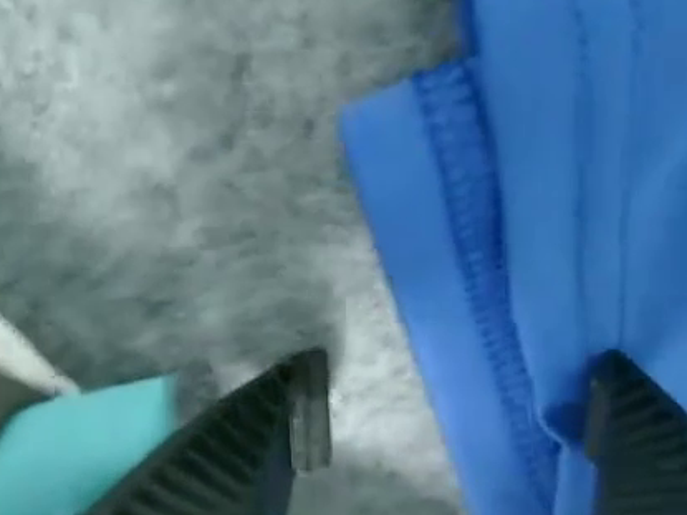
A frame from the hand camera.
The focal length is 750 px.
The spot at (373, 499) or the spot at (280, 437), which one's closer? spot at (280, 437)
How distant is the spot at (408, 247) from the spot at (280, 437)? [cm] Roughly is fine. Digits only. 3
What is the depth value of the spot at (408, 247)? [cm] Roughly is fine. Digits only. 10
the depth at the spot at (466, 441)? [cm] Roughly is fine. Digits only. 12
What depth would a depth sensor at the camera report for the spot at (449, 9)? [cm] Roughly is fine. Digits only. 10
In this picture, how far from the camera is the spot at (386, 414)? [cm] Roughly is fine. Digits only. 13
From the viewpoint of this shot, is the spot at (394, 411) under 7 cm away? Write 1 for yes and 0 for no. 0
